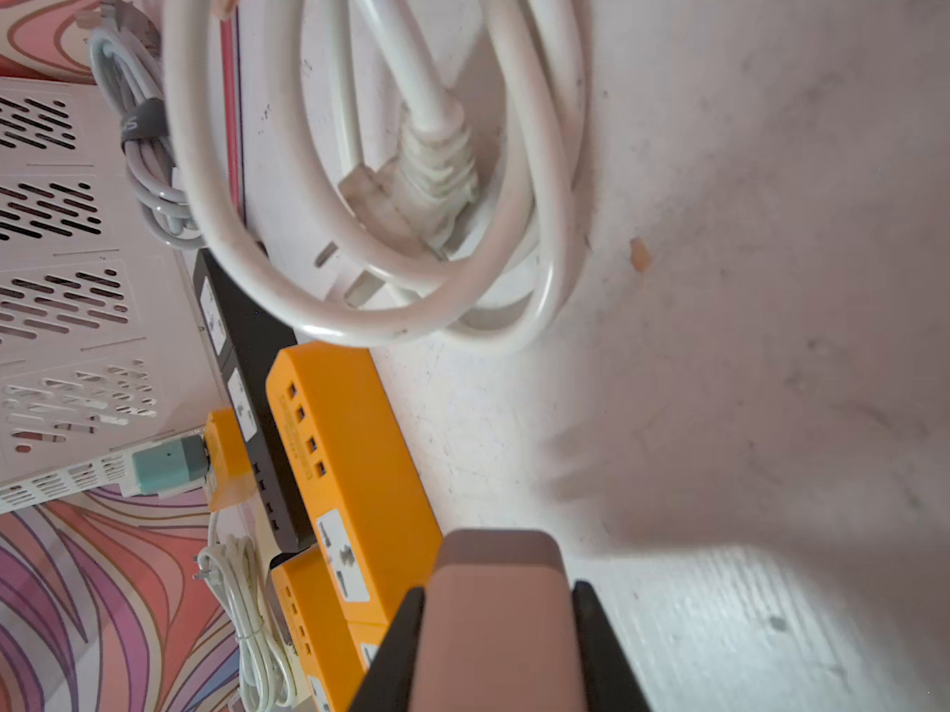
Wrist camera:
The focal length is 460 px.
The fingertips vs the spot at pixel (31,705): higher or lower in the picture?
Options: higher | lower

higher

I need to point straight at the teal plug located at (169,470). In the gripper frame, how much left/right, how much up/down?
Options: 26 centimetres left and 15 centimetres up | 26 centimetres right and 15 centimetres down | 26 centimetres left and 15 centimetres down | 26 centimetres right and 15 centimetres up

26 centimetres left and 15 centimetres down

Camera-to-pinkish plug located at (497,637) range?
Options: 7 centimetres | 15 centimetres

7 centimetres

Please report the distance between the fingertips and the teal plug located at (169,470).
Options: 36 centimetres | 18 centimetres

36 centimetres

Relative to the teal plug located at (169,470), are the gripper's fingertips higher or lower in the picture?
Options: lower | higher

lower

